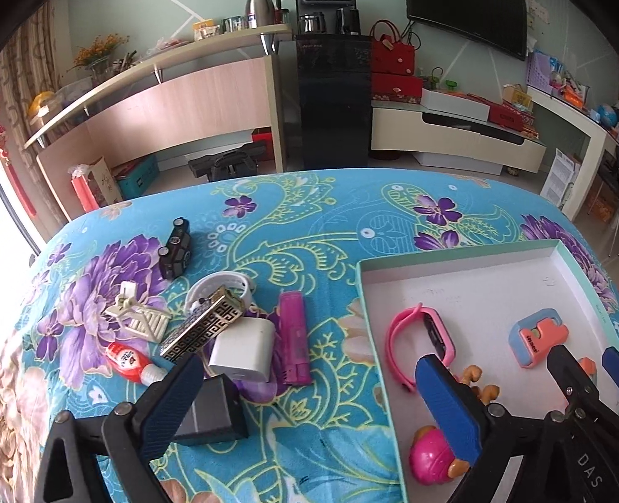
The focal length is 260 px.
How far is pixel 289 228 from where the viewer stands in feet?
0.91

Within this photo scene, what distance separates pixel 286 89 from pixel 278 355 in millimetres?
1416

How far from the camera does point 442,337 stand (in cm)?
15.7

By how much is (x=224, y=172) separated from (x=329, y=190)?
0.91 meters

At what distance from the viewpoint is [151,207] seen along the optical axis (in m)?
0.35

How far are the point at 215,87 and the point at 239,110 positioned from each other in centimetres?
19.1

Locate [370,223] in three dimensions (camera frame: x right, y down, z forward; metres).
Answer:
(0.068, -0.032, 0.279)

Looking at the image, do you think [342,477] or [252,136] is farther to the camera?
[252,136]

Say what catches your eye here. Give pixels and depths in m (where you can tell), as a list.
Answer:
- white clip [139, 315]: 0.172 m
- white ring [246, 287]
- magenta tube [293, 338]: 0.184 m
- glue bottle [131, 363]: 0.154 m
- pink watch band [424, 340]
- black toy car [174, 249]: 0.233 m

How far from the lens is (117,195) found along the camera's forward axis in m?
1.14

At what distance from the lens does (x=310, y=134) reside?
3.701 ft

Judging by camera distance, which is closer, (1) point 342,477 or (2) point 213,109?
(1) point 342,477

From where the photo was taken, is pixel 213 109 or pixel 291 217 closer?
pixel 291 217

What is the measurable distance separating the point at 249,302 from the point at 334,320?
0.07 m

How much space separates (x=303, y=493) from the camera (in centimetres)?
10.5

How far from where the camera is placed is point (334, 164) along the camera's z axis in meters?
1.23

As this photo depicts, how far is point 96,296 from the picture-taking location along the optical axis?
22.7cm

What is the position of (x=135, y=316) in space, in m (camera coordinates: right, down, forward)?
(-0.147, 0.051, 0.174)
